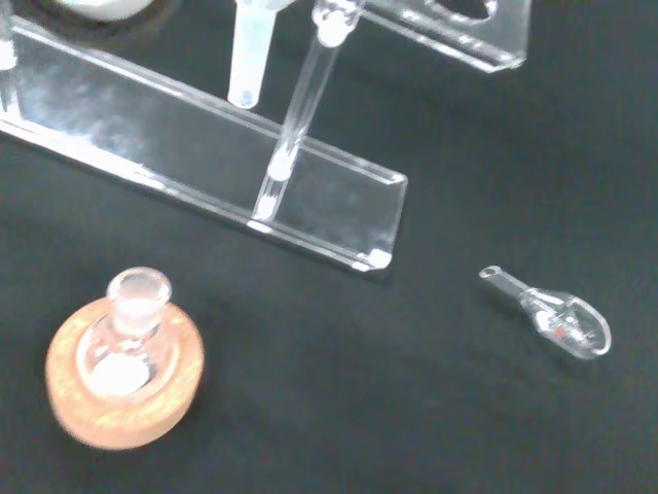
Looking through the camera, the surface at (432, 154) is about 0.550 m away.
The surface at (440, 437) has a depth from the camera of 0.403 m.
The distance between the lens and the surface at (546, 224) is 0.545 m.
